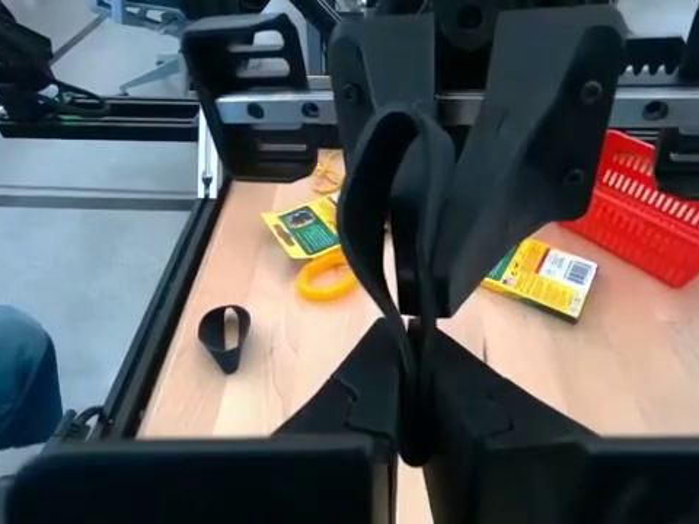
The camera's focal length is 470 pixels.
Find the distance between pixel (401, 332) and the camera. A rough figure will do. about 9 cm
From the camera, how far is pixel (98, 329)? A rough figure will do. about 136 cm
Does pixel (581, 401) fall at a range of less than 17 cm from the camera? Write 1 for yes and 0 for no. 0
